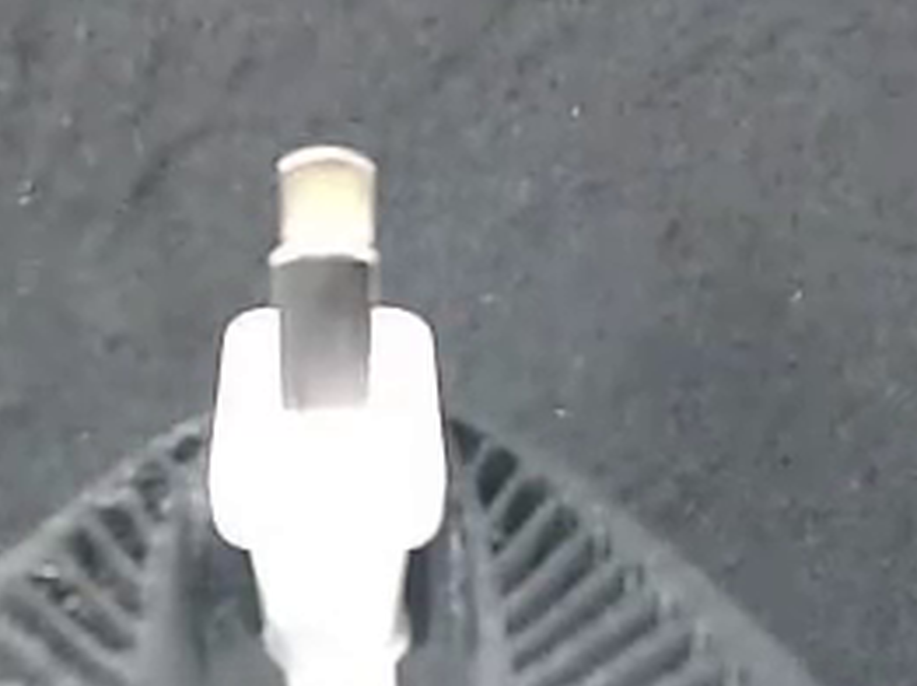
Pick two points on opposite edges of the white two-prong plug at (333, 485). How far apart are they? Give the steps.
Physical size ≈ 1.7 cm
Edge pixels: (212, 473), (442, 496)
Apparent size = sqrt((442 - 212)^2 + (496 - 473)^2) = 231 px
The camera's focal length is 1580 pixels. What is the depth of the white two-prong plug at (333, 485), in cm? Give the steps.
Distance = focal length * physical size / apparent size = 1580 * 1.7 / 231 = 11.6 cm
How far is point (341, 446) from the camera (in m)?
0.114
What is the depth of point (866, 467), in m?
0.185
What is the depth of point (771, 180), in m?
0.191
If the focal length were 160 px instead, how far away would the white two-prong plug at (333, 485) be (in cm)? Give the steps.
Distance = focal length * physical size / apparent size = 160 * 1.7 / 231 = 1.2 cm
